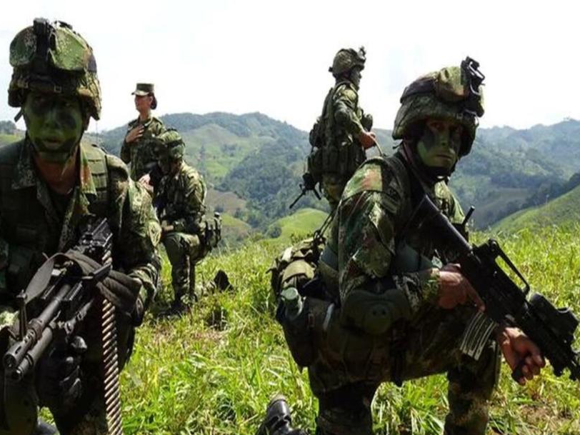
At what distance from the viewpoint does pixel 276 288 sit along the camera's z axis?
5.71 meters

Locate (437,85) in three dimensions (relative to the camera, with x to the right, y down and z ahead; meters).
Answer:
(0.78, -0.70, 3.21)

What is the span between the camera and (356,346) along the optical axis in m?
3.09

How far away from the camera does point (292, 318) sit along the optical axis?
10.5 feet

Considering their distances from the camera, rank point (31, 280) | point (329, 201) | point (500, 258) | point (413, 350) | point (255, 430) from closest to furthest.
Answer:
point (31, 280) < point (413, 350) < point (255, 430) < point (500, 258) < point (329, 201)

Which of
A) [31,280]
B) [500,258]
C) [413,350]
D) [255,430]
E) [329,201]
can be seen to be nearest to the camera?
[31,280]

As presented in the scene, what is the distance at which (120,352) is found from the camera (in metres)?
3.20

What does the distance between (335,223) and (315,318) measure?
1.83 ft

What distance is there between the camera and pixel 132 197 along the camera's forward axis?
326 centimetres

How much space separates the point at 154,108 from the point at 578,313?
6009mm

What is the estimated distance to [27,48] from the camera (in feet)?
8.92

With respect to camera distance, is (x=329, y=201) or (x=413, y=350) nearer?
(x=413, y=350)

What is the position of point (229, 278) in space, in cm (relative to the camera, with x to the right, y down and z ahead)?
(-92, 92, 896)

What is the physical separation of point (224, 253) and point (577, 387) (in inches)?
366

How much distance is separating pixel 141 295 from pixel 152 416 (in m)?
1.49

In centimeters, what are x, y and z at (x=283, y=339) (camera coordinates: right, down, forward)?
(-7, 119, 578)

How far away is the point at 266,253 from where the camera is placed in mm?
10999

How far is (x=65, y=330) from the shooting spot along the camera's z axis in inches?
94.0

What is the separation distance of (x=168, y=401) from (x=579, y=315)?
3.69m

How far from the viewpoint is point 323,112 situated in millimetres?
8671

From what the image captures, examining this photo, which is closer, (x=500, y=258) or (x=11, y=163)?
(x=11, y=163)

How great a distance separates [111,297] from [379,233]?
1362 millimetres

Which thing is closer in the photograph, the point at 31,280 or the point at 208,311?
the point at 31,280
